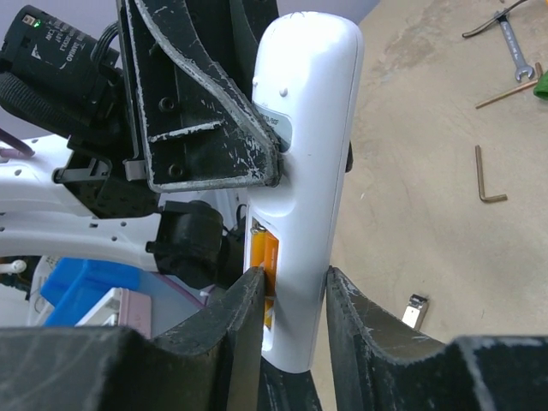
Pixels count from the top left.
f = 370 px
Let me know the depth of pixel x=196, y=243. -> Roughly 41 centimeters from the viewpoint.
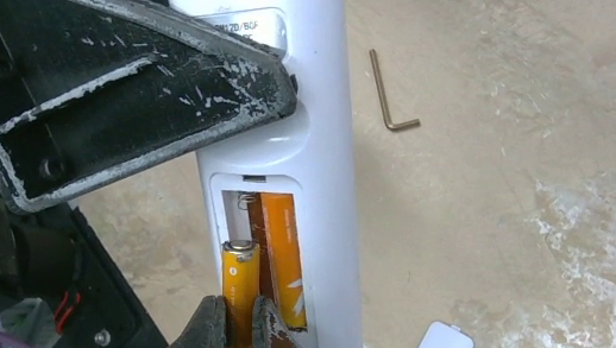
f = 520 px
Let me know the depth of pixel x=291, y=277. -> Roughly 14 centimeters from the viewpoint.
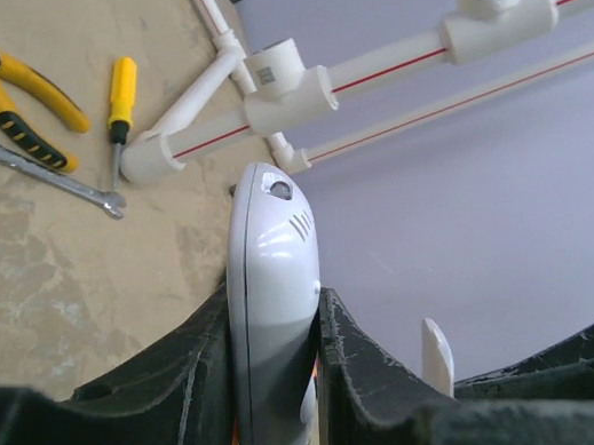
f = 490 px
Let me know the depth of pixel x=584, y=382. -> Roughly 19 centimeters from the viewpoint.
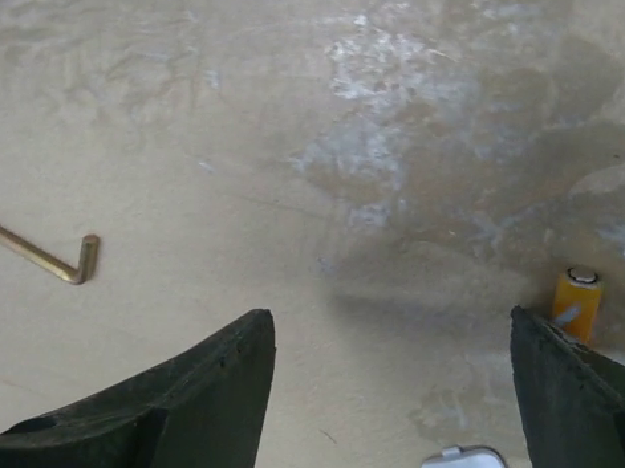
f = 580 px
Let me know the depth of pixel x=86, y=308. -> Roughly 22 centimeters from the viewpoint.
